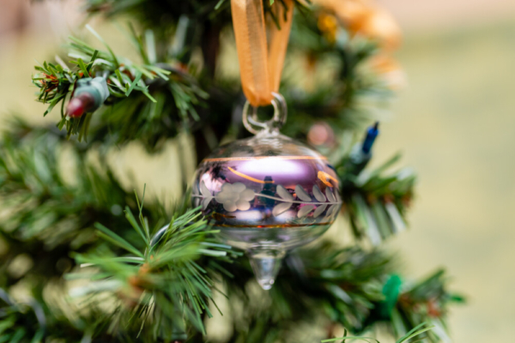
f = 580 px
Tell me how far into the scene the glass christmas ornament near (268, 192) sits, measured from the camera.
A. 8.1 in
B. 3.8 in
A.
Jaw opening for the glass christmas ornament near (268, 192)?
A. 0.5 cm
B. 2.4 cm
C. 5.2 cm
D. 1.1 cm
C.
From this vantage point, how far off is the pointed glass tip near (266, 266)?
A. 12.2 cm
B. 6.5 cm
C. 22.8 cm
C.
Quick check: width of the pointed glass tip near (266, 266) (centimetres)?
1.1 cm.
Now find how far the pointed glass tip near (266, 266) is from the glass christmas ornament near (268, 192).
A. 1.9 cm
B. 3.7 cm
B.
